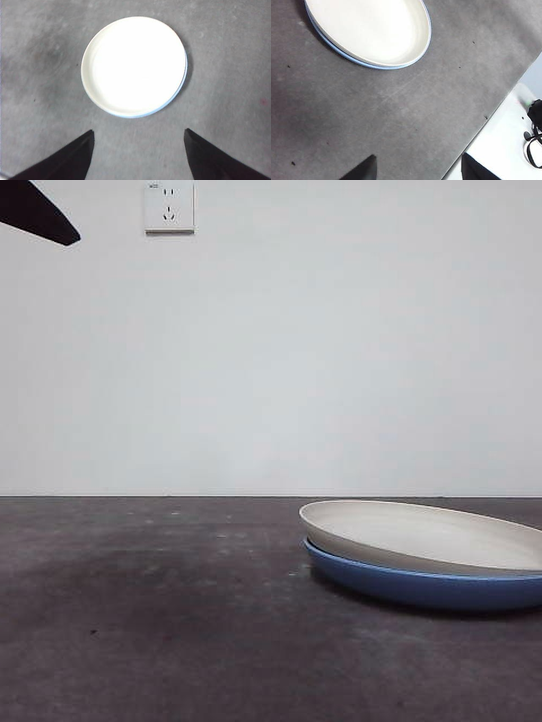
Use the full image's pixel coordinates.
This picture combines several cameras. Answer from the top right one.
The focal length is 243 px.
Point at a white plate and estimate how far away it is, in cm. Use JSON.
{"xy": [366, 17], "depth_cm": 39.0}
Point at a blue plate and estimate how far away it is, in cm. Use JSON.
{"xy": [343, 54], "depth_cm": 33.8}
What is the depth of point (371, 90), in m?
0.357
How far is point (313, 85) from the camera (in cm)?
31.7
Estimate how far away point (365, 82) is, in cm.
35.7
